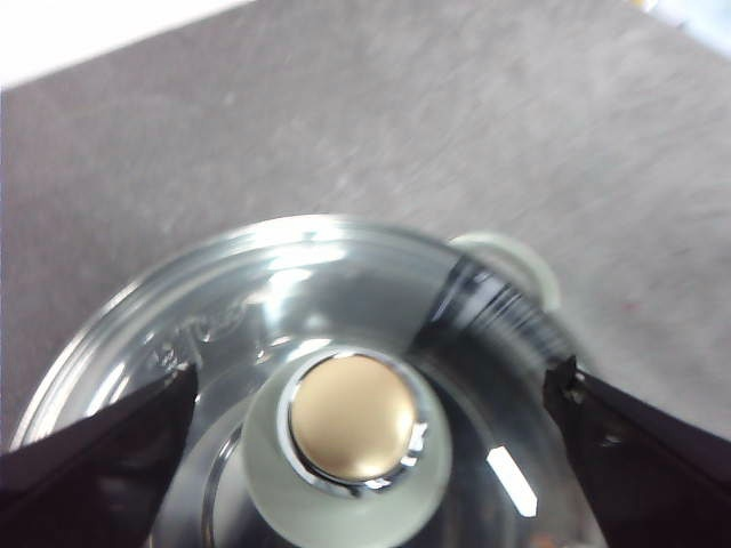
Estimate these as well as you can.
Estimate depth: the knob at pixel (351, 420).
16.0 centimetres
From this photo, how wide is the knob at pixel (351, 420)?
3.9 centimetres
